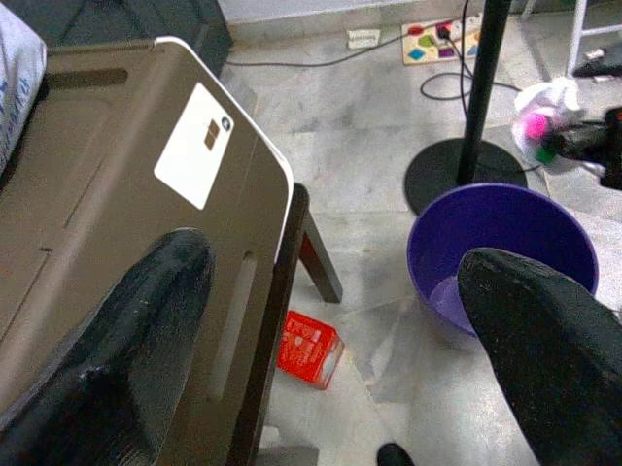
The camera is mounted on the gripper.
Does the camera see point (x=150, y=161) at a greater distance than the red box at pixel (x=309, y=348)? No.
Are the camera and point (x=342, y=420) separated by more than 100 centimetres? No.
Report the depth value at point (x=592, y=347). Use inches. 2.4
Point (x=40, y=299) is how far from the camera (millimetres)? 222
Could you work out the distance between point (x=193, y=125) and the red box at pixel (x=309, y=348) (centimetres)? 54.2
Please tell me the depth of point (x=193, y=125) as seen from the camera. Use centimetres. 32.0
